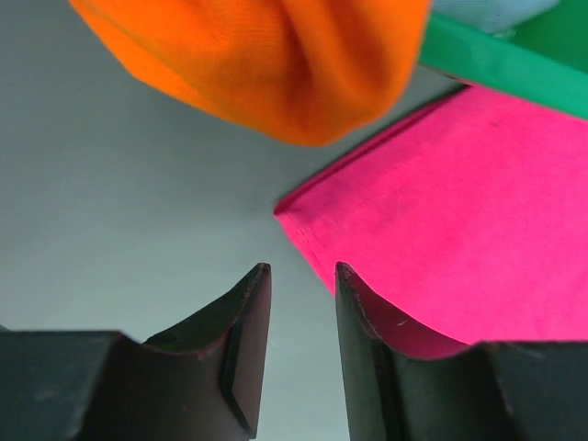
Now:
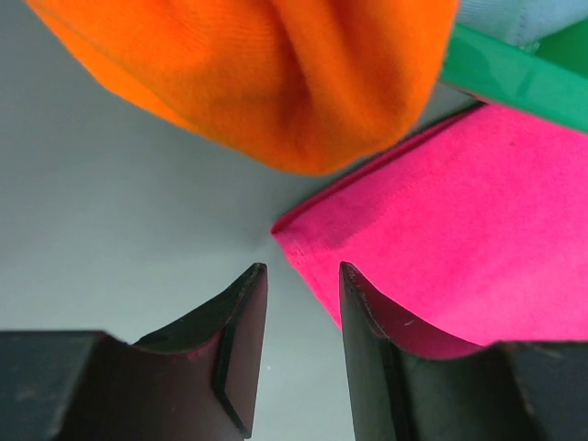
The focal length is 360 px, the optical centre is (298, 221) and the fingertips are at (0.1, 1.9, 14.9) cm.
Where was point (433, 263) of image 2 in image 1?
[424, 239]
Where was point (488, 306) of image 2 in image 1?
[478, 279]
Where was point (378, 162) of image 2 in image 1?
[371, 144]
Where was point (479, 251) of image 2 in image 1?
[467, 226]
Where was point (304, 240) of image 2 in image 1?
[304, 220]
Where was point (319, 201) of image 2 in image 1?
[317, 183]
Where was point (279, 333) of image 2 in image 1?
[281, 311]
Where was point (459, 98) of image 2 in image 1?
[444, 82]
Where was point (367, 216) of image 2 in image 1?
[362, 196]
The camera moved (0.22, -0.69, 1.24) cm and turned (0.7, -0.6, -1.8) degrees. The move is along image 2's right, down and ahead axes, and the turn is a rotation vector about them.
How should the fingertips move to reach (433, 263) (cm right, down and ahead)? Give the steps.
Match in image 1: (424, 239)
Lens distortion: small
With the camera's turn undone = (424, 239) rotated by (-0.7, 0.6, 1.8) degrees = (428, 248)
Parallax in y = 248 - 263 = -15 px
Pixels from centre = 248 - 221 = 27 px
Depth = (focal length * move down - pixels from centre * move ahead) / parallax = (360 * (-0.69) - 27 * 1.24) / (-15) = (-248.4 - 33.48) / (-15) = -281.88 / (-15) = 18.8 cm
Right of the camera = (x - centre x) * depth / focal length = (433 - 298) * 18.8 / 360 = 7.0 cm
Down from the camera = (y - centre y) * depth / focal length = (263 - 221) * 18.8 / 360 = 2.2 cm
From the fingertips = (right, down, depth) - fingertips = (7.0, 2.2, 18.8) - (0.1, 1.9, 14.9) = (6.9, 0.3, 3.9) cm
Between the fingers? no
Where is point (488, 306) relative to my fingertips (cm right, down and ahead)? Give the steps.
Match in image 1: (478, 279)
Lens distortion: small
With the camera's turn undone = (478, 279) rotated by (-0.7, 0.6, 1.8) degrees = (481, 290)
Parallax in y = 290 - 306 = -16 px
Pixels from centre = 290 - 221 = 69 px
Depth = (focal length * move down - pixels from centre * move ahead) / parallax = (360 * (-0.69) - 69 * 1.24) / (-16) = (-248.4 - 85.56) / (-16) = -333.96 / (-16) = 20.9 cm
Right of the camera = (x - centre x) * depth / focal length = (488 - 298) * 20.9 / 360 = 11.0 cm
Down from the camera = (y - centre y) * depth / focal length = (306 - 221) * 20.9 / 360 = 4.9 cm
From the fingertips = (right, down, depth) - fingertips = (11.0, 4.9, 20.9) - (0.1, 1.9, 14.9) = (10.9, 3.0, 6.0) cm
Between the fingers? no
